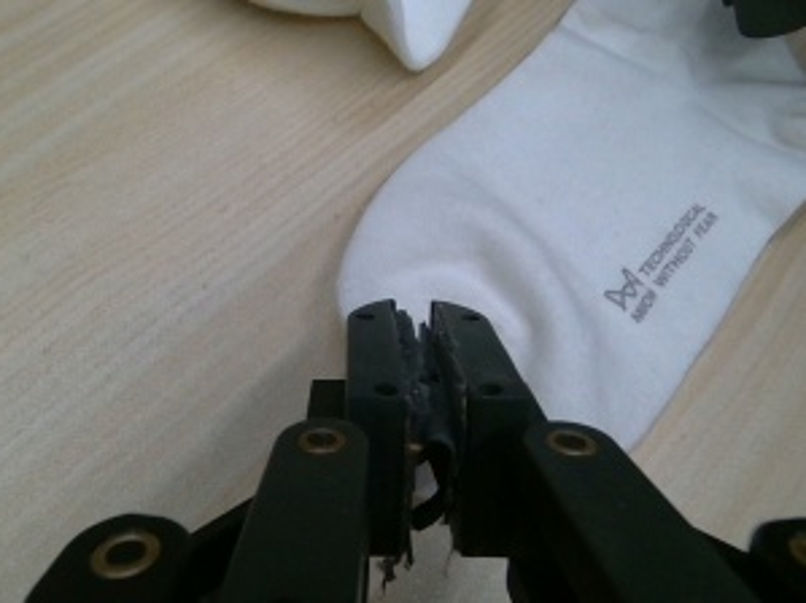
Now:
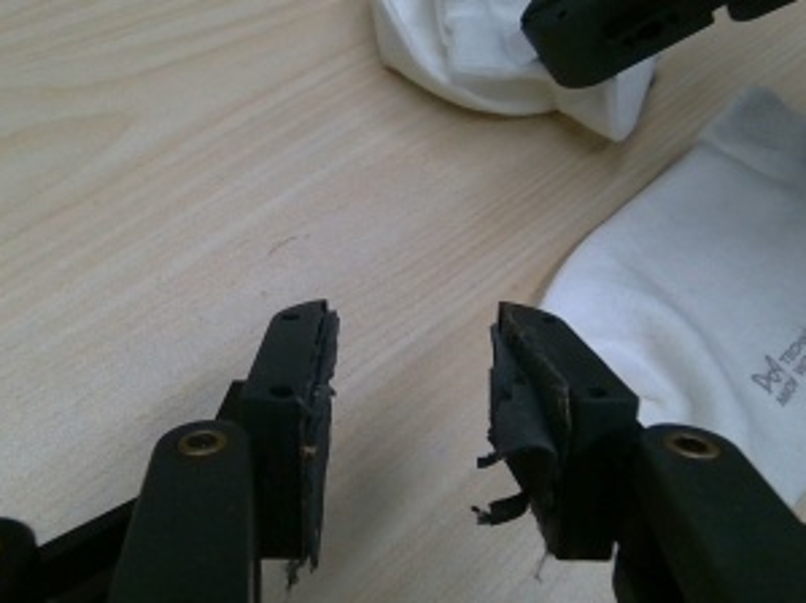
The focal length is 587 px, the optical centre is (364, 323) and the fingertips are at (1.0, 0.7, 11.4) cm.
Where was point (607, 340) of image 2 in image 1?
[438, 262]
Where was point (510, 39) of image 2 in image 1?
out of view
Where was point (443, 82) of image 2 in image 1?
out of view
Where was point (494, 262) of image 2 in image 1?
[313, 189]
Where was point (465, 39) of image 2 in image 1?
out of view
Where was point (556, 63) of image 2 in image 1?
out of view
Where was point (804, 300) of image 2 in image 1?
[670, 202]
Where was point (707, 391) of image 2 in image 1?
[546, 311]
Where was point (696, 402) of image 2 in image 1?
[536, 325]
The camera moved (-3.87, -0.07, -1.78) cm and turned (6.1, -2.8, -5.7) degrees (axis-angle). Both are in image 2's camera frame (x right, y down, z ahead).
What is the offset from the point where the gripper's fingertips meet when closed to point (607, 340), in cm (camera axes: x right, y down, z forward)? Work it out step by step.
Same point in image 1: (438, 262)
Lens distortion: small
With the camera's turn undone = (438, 262) rotated by (-6.1, 2.8, 5.7) degrees = (470, 333)
Disparity in x = 470 − 607 = -137 px
Pixels from centre = 470 − 364 = 106 px
Depth = (focal length × move right − pixels from centre × move ahead) / disparity = (587 × (-3.87) − 106 × (-1.78)) / (-137) = (-2271.69 − (-188.68)) / (-137) = -2083.01 / (-137) = 15.2 cm
Right of the camera = (x − centre x) × depth / focal length = (607 − 364) × 15.2 / 587 = 6.3 cm
Down from the camera = (y − centre y) × depth / focal length = (340 − 323) × 15.2 / 587 = 0.4 cm
Offset = (right, down, depth) − fingertips = (6.3, 0.4, 15.2) − (1.0, 0.7, 11.4) = (5.3, -0.3, 3.8) cm
Between the fingers? no
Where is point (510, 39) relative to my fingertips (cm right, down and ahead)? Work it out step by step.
Same point in image 1: out of view, so can't triangulate
Depth ≈ 17.2 cm
Right of the camera = (x − centre x) × depth / focal length = (510 − 364) × 17.2 / 587 = 4.3 cm
Down from the camera = (y − centre y) × depth / focal length = (39 − 323) × 17.2 / 587 = -8.3 cm
Offset = (right, down, depth) − fingertips = (4.3, -8.3, 17.2) − (1.0, 0.7, 11.4) = (3.3, -9.0, 5.8) cm
Between the fingers? no
